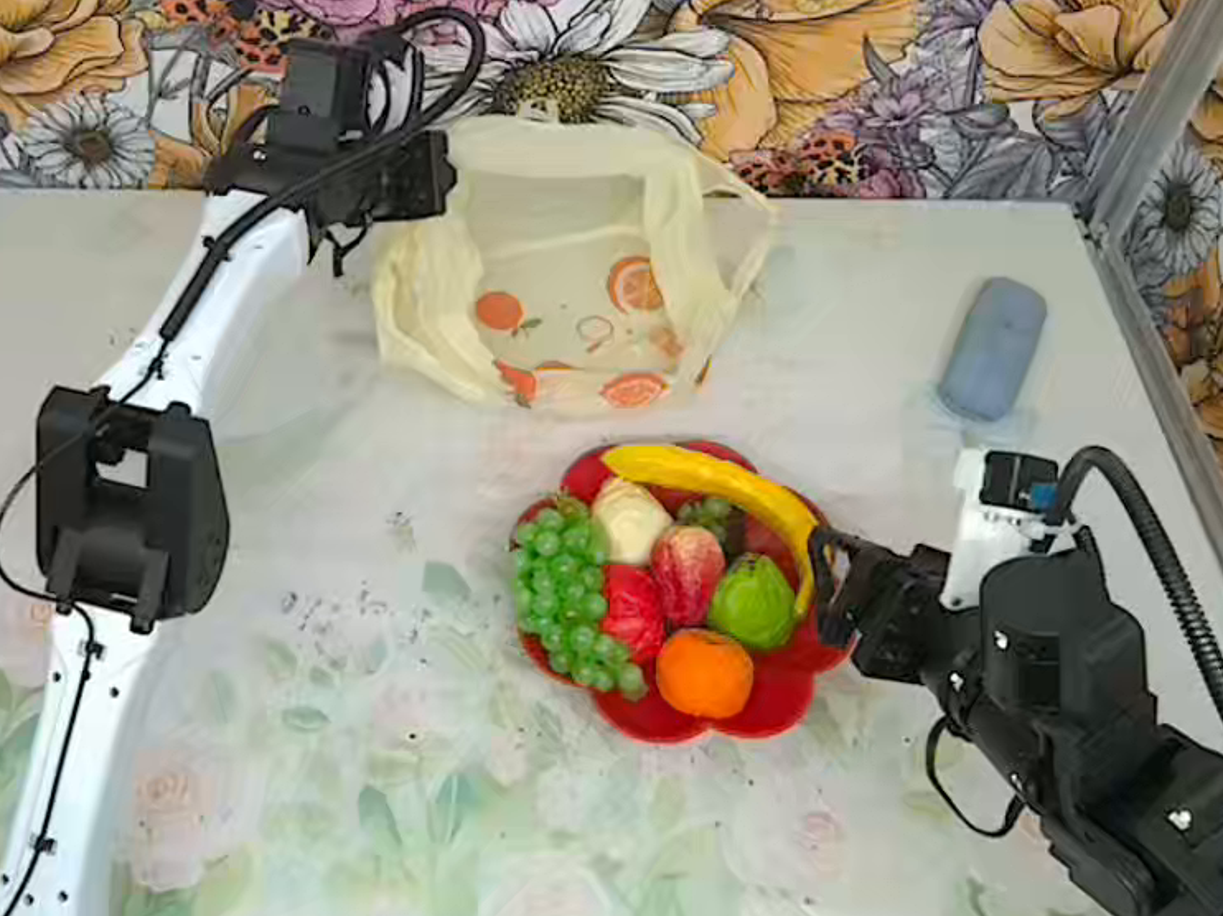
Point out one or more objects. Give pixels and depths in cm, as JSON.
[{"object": "green fake grapes", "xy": [559, 556], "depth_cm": 88.9}, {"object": "orange fake tangerine", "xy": [701, 671], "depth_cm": 87.1}, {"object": "red fake cabbage", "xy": [633, 613], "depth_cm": 89.4}, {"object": "grey fabric glasses case", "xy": [988, 364], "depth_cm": 111.1}]
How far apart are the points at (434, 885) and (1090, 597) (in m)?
0.47
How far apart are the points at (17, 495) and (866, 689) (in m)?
0.62
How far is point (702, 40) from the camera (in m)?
1.13
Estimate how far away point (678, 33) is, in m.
1.12
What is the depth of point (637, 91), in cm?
117.9
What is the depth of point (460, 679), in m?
0.93
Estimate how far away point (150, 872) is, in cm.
83.9
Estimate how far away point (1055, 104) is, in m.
1.19
